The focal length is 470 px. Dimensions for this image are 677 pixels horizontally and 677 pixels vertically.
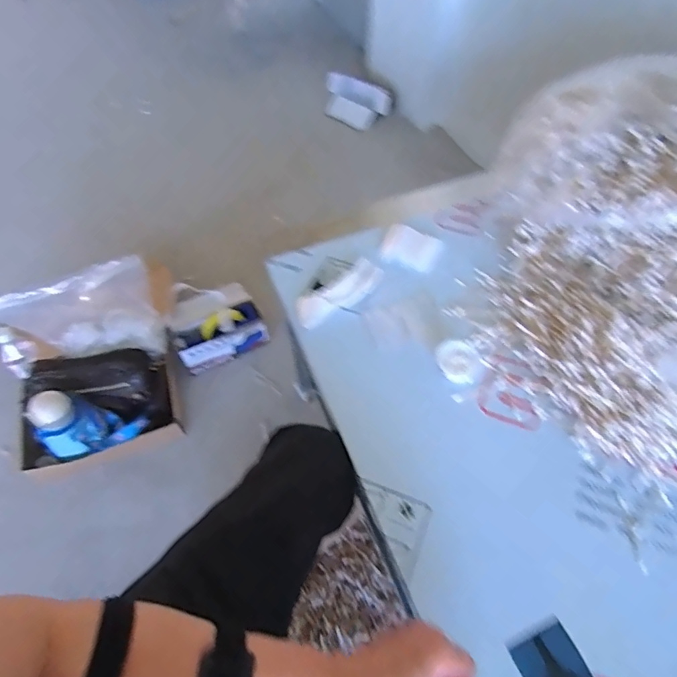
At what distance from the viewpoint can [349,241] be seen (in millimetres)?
743

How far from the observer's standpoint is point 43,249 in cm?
224.5

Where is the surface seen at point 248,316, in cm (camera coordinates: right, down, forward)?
(-21.8, -5.3, 113.4)

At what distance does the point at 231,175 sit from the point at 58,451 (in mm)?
1110

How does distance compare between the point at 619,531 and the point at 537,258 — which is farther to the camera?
the point at 537,258

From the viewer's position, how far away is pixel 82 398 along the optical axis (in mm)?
993

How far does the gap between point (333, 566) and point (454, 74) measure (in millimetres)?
1550

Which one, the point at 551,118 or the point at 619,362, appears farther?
the point at 551,118

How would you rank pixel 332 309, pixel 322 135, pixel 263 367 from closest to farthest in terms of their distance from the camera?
pixel 332 309 < pixel 263 367 < pixel 322 135

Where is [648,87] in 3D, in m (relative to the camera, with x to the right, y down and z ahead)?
(0.396, -0.321, 0.600)

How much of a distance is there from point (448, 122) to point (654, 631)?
5.391ft

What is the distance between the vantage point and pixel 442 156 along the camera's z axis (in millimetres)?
1635

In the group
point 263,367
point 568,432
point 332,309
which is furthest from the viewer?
point 263,367

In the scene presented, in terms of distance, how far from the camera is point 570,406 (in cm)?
56.5

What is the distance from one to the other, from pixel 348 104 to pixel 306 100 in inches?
6.09

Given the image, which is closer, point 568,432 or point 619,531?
point 619,531

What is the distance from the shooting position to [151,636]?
0.303 metres

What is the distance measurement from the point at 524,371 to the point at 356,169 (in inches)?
50.05

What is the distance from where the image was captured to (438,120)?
1.723m

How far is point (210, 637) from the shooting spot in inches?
12.49

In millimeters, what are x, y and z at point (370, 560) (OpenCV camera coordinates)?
(59, 415, 876)

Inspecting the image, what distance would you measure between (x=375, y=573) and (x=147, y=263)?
1008 millimetres

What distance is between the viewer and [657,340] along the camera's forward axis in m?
0.566
